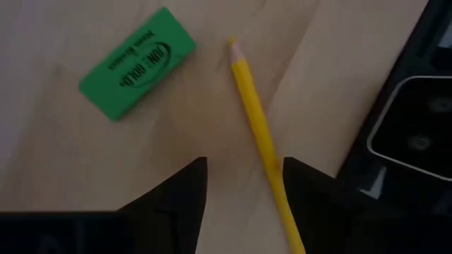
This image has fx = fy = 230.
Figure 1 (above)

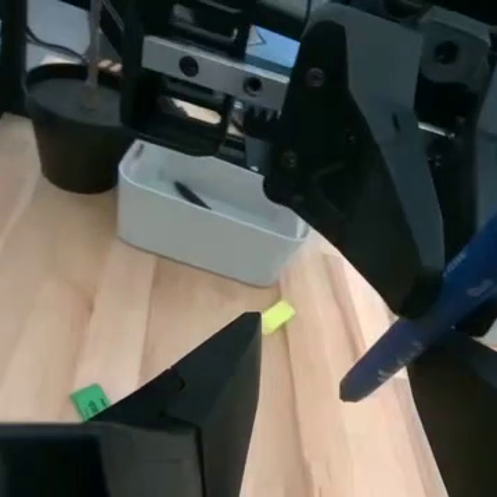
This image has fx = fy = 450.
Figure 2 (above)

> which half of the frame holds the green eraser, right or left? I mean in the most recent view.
left
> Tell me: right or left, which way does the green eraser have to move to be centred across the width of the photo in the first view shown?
right
